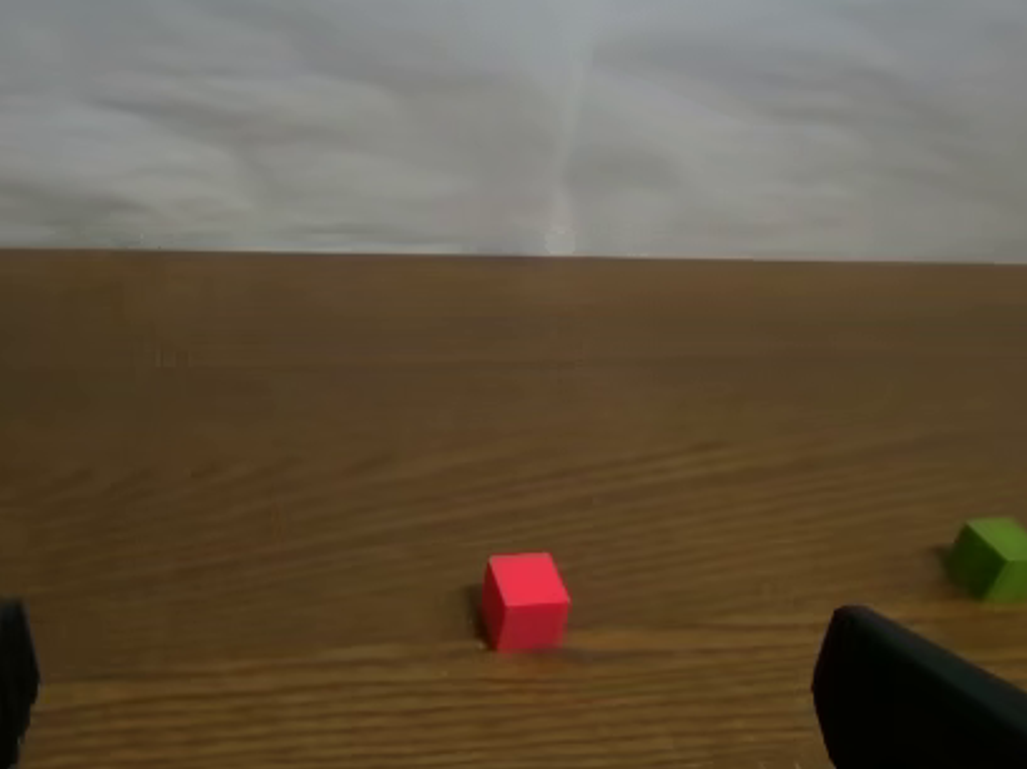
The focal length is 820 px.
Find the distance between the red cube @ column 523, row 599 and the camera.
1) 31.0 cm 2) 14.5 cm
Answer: 1
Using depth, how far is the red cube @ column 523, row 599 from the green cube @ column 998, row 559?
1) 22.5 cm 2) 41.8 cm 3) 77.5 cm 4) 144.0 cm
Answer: 1
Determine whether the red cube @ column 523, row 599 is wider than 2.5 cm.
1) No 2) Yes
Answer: 2
